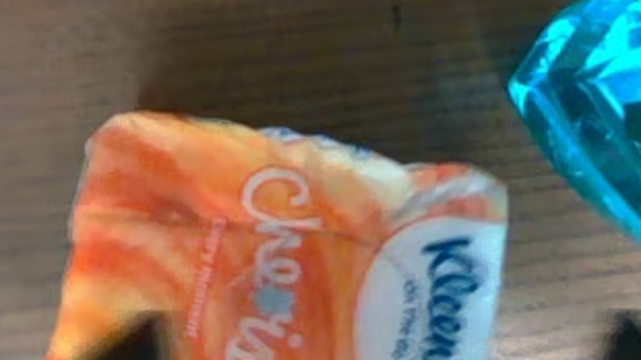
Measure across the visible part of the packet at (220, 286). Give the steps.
Real span ≈ 6.8 cm
Edges: (70, 259), (488, 334)
Span in pixels = √((488 - 70)² + (334 - 259)²) = 425 px
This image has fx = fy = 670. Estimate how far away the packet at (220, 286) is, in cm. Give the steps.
Depth = focal length · real span / span in pixels = 670 · 6.8 / 425 = 10.7 cm
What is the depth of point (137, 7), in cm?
13.9
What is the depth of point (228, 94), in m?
0.139
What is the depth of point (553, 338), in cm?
14.3
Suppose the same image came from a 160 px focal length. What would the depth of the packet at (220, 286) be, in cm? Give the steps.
Depth = focal length · real span / span in pixels = 160 · 6.8 / 425 = 2.6 cm
